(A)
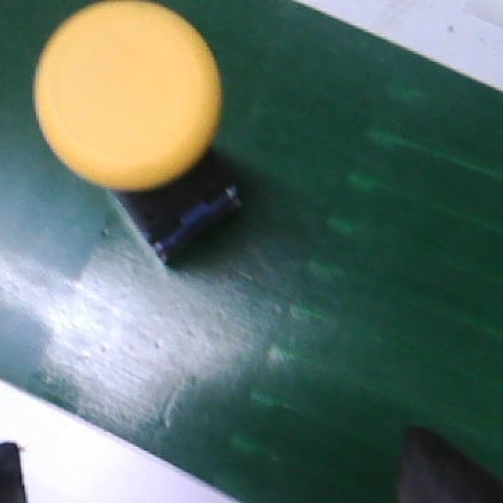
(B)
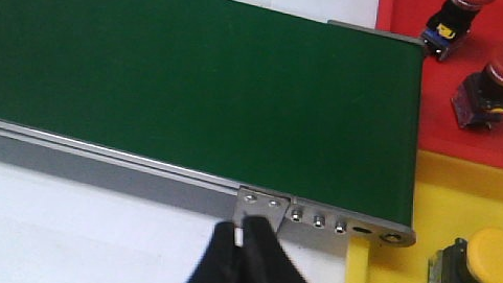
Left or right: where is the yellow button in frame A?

Left.

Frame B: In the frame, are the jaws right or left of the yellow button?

Left.

